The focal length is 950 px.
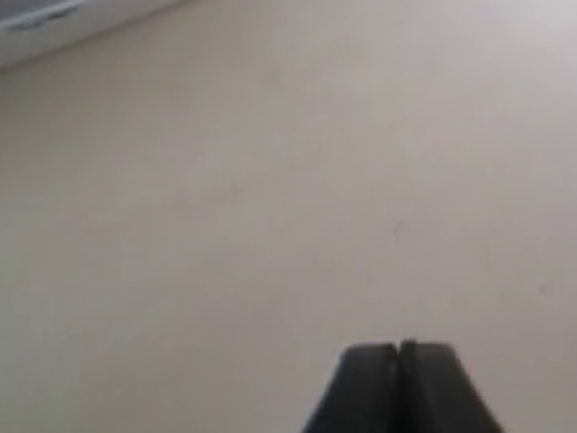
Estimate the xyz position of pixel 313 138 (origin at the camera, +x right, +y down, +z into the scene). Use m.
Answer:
(0.006, -0.020, 0.244)

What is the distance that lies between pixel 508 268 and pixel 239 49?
0.09 m

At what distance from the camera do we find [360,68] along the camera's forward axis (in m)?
0.25

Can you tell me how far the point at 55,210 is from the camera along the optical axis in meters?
0.22

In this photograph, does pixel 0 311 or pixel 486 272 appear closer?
pixel 0 311

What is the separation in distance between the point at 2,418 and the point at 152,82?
0.265ft

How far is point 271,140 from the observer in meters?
0.24

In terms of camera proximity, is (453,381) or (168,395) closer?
(453,381)

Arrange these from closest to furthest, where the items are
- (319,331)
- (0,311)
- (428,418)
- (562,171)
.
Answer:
(428,418) → (0,311) → (319,331) → (562,171)

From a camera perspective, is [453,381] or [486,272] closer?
[453,381]

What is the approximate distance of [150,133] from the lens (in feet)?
0.75

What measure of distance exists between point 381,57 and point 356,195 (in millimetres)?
40

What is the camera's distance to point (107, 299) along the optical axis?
8.59 inches

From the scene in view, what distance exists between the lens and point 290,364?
0.23 metres

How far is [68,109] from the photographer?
0.730 feet

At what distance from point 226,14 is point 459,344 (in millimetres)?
104

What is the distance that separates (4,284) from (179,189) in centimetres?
4.3

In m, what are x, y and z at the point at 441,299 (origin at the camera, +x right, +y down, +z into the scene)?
(0.040, 0.022, 0.249)

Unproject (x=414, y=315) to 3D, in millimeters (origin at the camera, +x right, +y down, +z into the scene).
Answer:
(32, 25, 245)

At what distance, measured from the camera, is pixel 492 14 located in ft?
0.90

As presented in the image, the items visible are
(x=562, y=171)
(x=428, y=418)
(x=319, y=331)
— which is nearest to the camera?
(x=428, y=418)

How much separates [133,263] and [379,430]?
0.14 meters

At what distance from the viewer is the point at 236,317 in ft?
0.75
